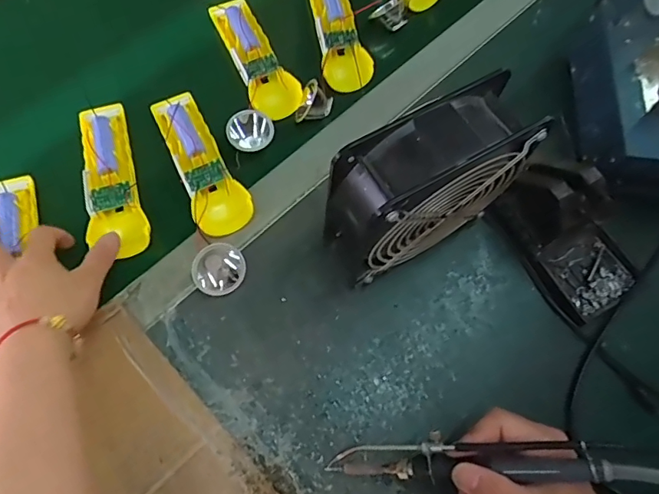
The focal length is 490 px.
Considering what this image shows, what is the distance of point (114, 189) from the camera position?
426 mm

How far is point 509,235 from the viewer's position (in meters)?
0.437

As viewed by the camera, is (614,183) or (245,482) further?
(614,183)

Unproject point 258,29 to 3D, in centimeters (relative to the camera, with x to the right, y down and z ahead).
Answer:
(-7.3, -22.2, 49.9)

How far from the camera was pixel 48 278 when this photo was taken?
354 millimetres

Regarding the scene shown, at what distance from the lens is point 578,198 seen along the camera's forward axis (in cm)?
37.6

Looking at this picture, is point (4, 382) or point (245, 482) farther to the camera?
point (245, 482)

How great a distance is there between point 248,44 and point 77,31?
291 millimetres

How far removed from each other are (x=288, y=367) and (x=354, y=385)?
5.5 cm

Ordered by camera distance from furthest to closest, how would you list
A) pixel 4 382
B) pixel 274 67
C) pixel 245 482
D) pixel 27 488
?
pixel 274 67, pixel 245 482, pixel 4 382, pixel 27 488

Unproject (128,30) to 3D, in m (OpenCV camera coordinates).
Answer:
(-0.272, -0.293, 0.656)

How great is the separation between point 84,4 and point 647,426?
29.79 inches

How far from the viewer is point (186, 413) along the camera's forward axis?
14.73 inches

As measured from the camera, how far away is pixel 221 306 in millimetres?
413

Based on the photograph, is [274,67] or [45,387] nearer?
[45,387]

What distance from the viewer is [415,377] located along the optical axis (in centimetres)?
39.6

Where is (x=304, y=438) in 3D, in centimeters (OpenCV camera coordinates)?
(-1.9, 14.7, 37.7)

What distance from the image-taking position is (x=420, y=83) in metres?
0.463

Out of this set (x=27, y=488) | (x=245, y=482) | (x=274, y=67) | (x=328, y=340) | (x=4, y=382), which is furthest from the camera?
(x=274, y=67)

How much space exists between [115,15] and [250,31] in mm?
279

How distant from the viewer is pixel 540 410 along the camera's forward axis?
1.312 ft

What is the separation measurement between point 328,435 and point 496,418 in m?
0.126

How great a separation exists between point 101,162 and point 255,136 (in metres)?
0.140
